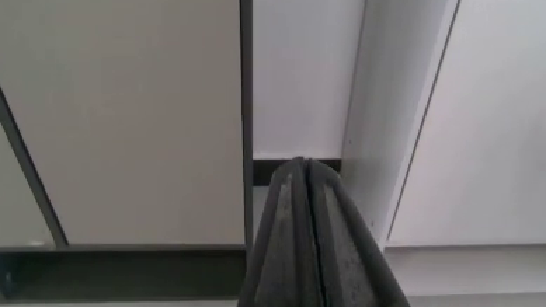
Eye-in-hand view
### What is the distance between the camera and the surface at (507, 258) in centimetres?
72.0 centimetres from the camera.

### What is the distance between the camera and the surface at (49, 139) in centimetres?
49.3 centimetres from the camera.

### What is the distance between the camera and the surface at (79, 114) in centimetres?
47.6 centimetres from the camera.

